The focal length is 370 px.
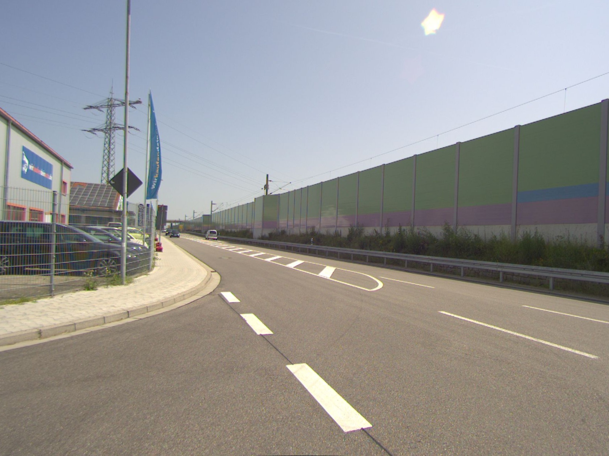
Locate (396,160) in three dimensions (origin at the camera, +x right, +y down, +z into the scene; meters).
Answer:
(6.49, -4.61, 26.66)

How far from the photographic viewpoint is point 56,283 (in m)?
8.99

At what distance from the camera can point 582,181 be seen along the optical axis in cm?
1496

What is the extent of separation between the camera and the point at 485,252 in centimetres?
1764

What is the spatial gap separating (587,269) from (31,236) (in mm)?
14875

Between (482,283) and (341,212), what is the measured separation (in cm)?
2115

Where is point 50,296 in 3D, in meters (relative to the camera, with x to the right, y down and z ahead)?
(-4.96, 1.30, 7.31)

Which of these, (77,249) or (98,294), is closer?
(98,294)

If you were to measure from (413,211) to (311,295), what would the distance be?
17.1 metres

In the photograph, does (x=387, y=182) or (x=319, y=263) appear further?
(x=387, y=182)

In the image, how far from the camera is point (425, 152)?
23699 mm

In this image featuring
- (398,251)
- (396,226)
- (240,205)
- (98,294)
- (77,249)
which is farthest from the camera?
(240,205)

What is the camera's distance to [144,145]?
1850cm

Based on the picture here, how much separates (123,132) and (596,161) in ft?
54.6

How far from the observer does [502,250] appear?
1672 cm

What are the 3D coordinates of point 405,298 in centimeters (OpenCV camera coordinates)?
(242, 162, 896)

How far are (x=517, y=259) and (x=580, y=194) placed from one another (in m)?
3.38

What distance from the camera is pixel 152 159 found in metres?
18.4

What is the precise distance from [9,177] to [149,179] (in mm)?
12011

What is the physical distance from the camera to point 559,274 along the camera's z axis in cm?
1251

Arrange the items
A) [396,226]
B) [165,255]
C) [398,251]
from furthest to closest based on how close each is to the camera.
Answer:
1. [396,226]
2. [398,251]
3. [165,255]

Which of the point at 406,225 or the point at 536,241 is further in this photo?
the point at 406,225

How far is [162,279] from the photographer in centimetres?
1042
